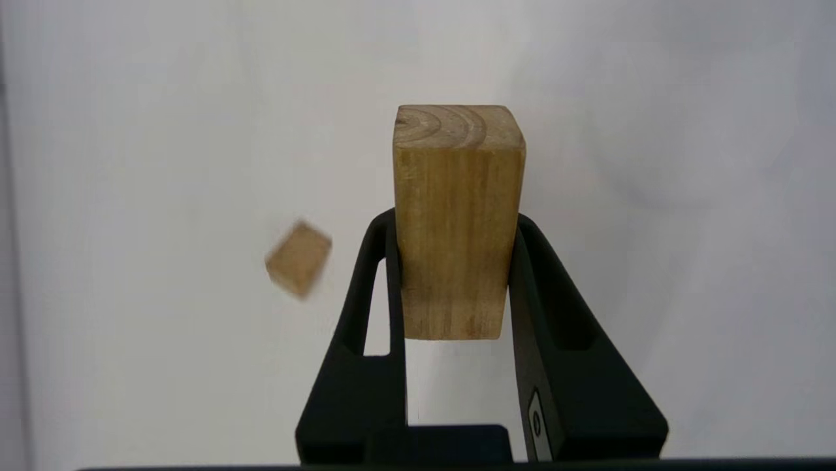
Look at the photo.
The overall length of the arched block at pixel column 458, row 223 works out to 6.5 cm.
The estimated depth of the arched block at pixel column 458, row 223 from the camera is 10.2 cm.
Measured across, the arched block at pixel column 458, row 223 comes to 2.9 cm.
